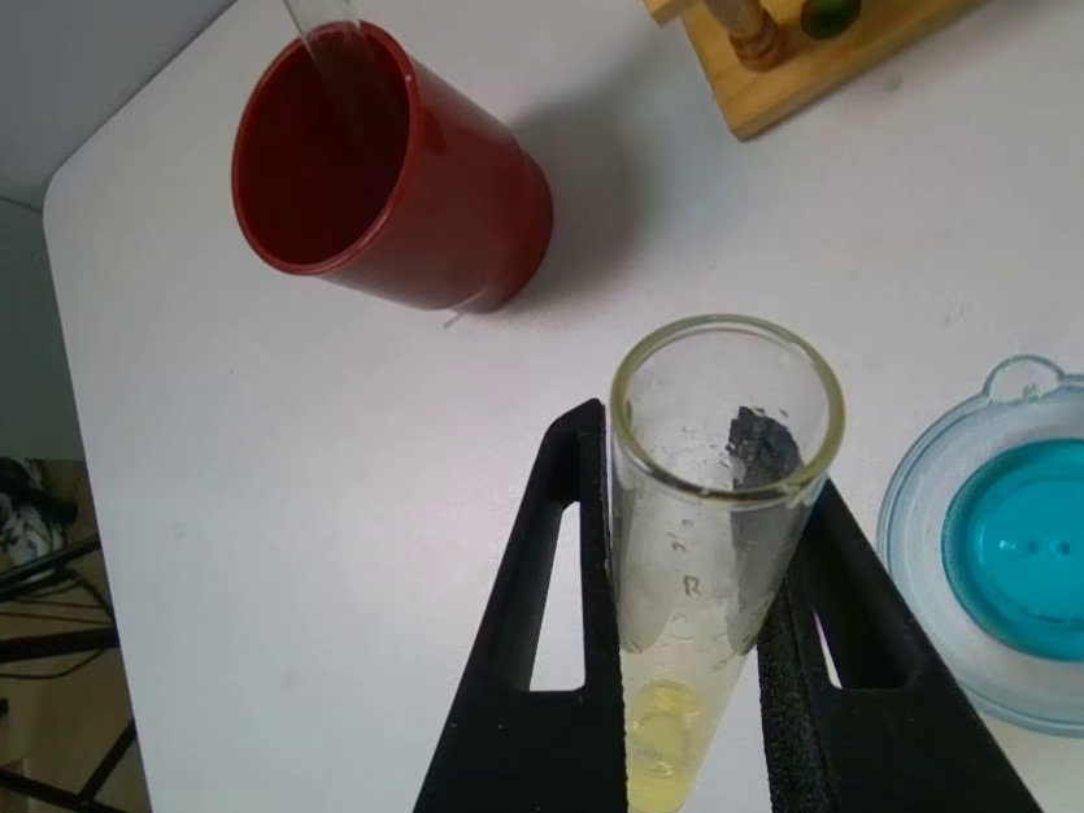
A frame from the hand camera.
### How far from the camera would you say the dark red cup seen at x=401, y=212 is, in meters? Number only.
0.252

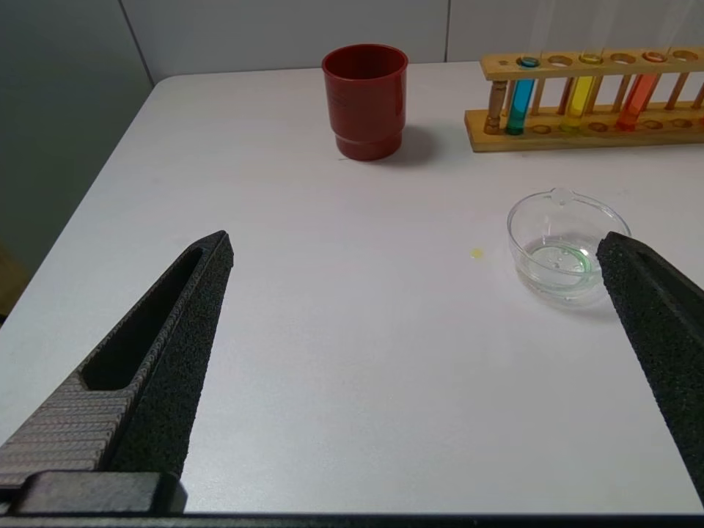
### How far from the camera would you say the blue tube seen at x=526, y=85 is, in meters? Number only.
0.449

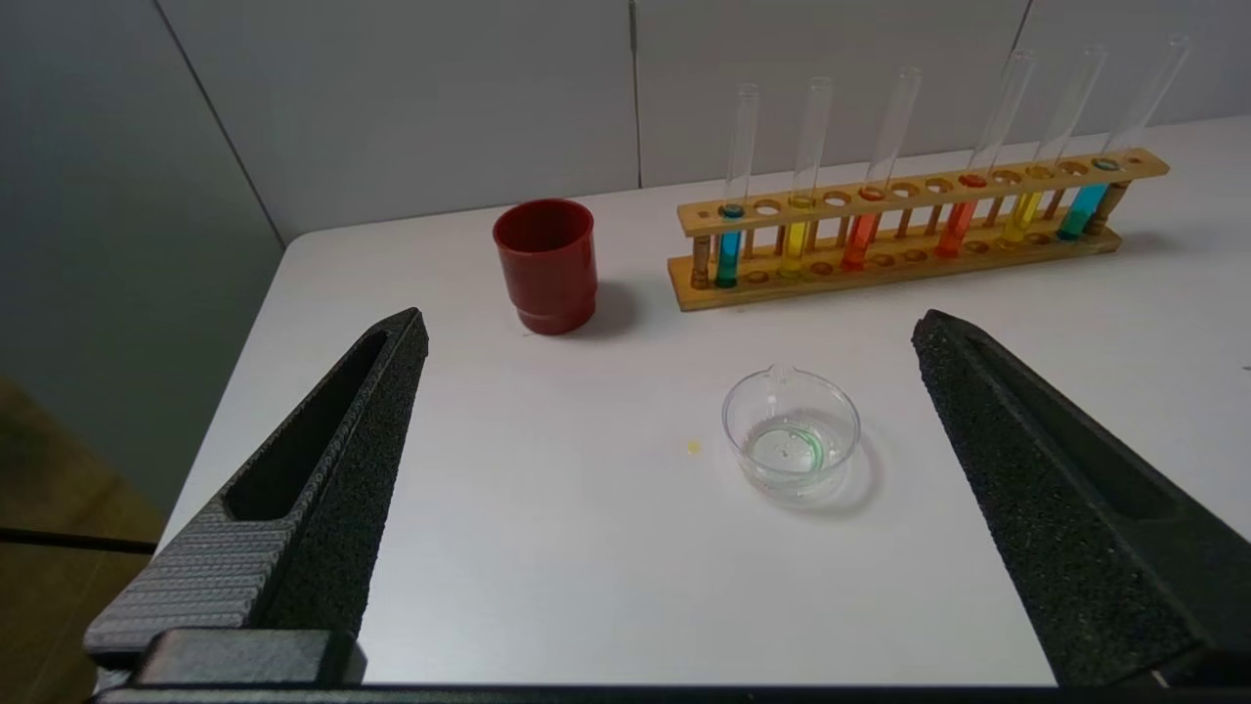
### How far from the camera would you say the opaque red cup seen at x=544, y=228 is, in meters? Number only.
0.547

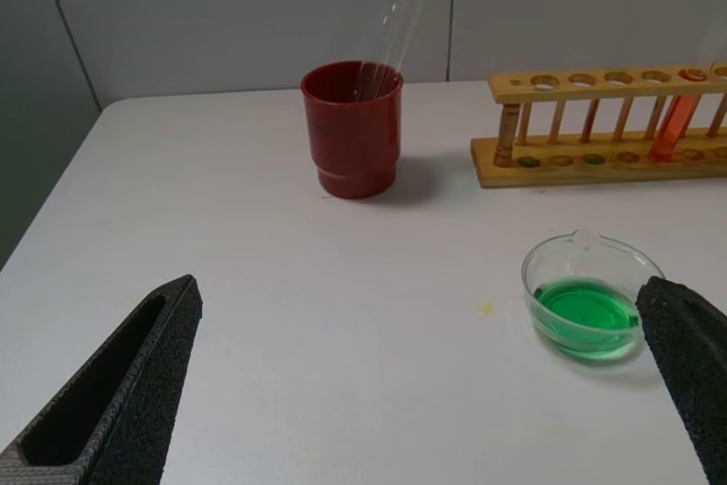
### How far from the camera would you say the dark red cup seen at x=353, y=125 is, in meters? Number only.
0.433

